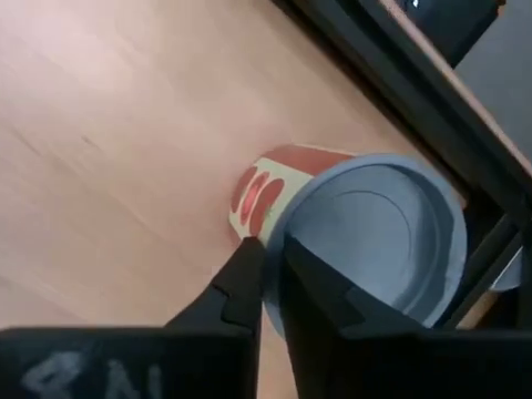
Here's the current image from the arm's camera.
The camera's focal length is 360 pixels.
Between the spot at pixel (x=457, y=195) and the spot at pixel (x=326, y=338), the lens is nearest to the spot at pixel (x=326, y=338).
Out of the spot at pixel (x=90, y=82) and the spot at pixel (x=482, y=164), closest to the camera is the spot at pixel (x=90, y=82).
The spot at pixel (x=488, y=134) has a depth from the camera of 151 millimetres.
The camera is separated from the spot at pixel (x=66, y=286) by 134 millimetres.
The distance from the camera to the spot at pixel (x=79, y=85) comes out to 123 millimetres.
